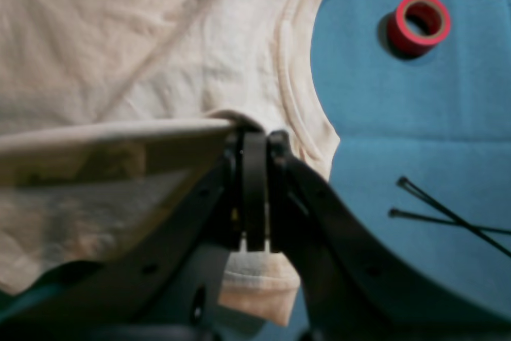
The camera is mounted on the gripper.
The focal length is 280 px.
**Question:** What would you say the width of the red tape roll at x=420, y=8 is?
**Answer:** Around 5.2 cm, I'd say.

